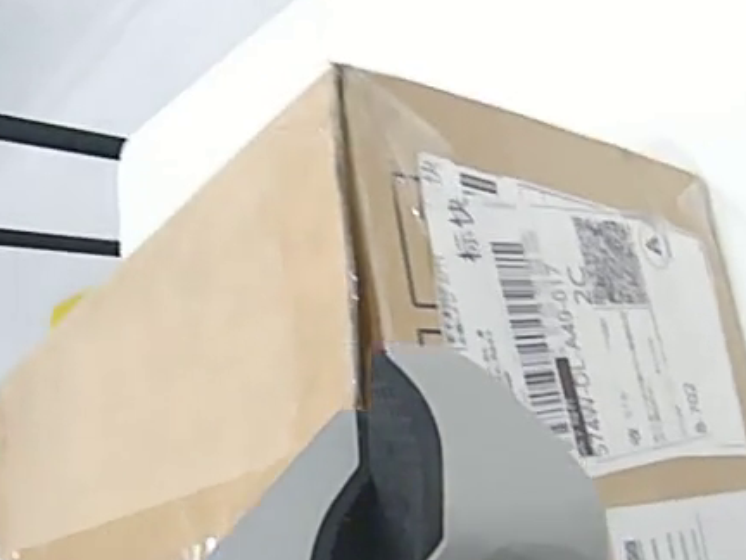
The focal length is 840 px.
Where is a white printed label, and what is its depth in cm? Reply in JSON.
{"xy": [591, 308], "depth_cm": 22.6}
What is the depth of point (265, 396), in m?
0.20
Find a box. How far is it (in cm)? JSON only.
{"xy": [384, 213], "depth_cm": 18.3}
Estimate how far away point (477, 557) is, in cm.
9.1
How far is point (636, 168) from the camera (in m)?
0.27
